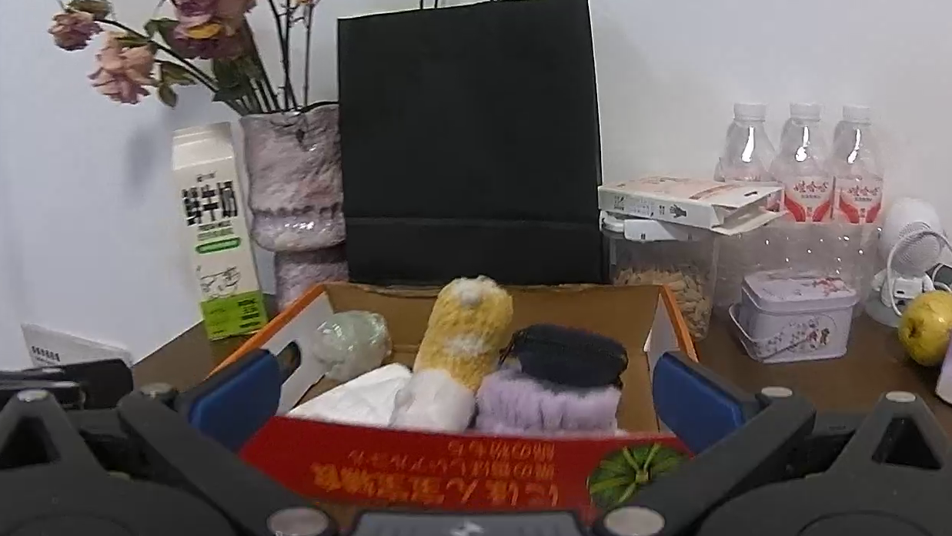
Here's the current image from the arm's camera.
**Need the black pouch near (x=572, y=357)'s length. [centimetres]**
7.3

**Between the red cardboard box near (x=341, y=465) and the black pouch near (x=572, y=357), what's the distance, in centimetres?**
15.7

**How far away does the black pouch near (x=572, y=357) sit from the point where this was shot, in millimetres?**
335

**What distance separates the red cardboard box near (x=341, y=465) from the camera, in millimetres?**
325

